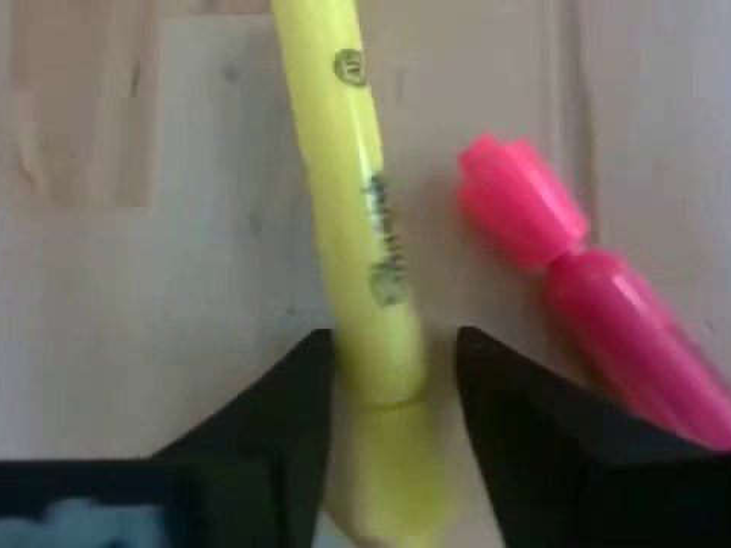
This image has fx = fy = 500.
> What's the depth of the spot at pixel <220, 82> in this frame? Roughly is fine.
Approximately 11 centimetres.
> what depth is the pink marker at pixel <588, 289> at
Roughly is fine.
Approximately 9 centimetres.
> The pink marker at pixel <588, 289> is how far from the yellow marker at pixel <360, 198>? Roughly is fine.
Approximately 5 centimetres.
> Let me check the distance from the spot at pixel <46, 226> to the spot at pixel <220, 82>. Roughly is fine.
Approximately 5 centimetres.
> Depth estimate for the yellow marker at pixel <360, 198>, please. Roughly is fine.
Approximately 9 centimetres.
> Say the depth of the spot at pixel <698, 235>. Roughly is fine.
Approximately 10 centimetres.
